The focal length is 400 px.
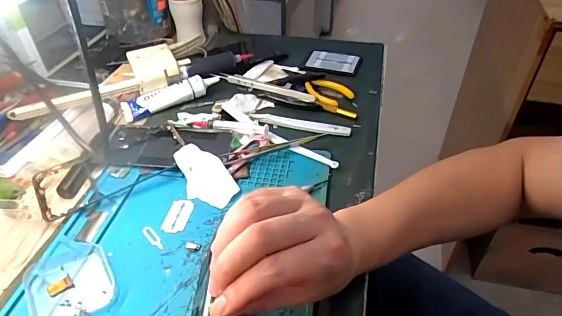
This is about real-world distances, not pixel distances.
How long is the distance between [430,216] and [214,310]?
206mm

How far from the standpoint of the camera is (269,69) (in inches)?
24.49

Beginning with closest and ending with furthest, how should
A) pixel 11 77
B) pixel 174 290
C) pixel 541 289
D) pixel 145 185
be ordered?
pixel 174 290
pixel 145 185
pixel 11 77
pixel 541 289

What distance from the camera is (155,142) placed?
0.479 meters

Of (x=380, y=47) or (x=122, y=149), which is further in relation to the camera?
(x=380, y=47)

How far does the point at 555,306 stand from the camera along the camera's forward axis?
3.703 ft

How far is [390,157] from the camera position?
6.557ft

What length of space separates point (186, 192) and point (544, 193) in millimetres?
350

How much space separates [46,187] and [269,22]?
1.127 metres

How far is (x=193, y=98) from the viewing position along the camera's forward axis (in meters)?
0.558

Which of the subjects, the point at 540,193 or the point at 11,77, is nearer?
the point at 540,193

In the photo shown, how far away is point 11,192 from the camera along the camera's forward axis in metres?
0.433

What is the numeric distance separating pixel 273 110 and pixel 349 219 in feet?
0.791

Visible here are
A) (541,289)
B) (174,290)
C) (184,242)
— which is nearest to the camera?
(174,290)

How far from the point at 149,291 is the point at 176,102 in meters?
0.282

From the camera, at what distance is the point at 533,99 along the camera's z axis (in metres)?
0.787

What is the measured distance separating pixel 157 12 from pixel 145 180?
34.1 centimetres

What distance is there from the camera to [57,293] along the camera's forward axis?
333 millimetres

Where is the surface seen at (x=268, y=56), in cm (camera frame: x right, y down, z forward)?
(-1.9, -15.9, 63.0)

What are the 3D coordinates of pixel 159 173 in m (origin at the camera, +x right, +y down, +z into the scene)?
(-0.134, 0.017, 0.443)

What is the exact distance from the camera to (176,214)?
15.90 inches

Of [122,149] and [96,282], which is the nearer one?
[96,282]

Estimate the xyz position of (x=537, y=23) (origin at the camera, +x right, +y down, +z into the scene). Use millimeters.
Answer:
(490, -256, 768)
